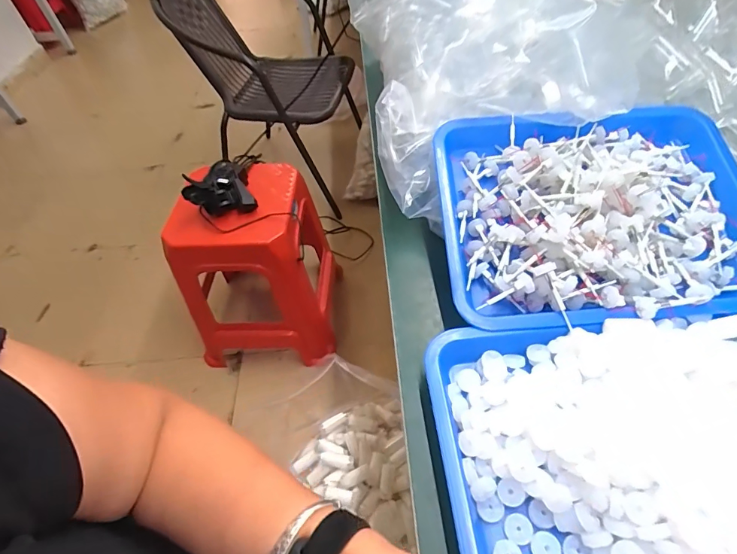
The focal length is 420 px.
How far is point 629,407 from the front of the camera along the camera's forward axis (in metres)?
0.349

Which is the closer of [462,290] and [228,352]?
[462,290]

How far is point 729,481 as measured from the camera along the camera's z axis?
30.9 centimetres

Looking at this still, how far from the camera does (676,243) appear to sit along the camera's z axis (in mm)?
434

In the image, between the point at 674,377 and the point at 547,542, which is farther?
the point at 674,377

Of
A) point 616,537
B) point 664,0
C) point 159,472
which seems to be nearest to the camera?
point 159,472

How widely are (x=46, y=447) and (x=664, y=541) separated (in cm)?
38.1

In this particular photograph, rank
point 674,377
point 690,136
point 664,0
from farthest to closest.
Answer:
point 664,0 > point 690,136 > point 674,377

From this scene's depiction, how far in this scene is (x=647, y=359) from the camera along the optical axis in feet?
1.211

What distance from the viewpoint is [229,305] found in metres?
1.521

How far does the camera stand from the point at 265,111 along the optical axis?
1.451 meters

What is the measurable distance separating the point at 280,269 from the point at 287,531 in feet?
2.535

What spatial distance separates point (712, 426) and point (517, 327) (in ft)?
0.541

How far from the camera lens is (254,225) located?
970mm

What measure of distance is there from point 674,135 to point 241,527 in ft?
1.970

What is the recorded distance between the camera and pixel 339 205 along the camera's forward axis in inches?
68.47

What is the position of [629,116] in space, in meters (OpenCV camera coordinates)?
(0.312, -0.192, 0.501)

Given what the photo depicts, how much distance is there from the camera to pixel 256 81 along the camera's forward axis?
5.015 ft

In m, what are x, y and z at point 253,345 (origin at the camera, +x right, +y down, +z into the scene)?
(-0.318, 0.191, 1.162)

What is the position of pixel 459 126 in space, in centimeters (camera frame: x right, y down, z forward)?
(11.0, -18.2, 50.7)

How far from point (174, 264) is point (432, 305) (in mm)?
753

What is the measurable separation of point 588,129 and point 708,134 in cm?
13.2

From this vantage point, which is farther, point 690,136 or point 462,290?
point 690,136
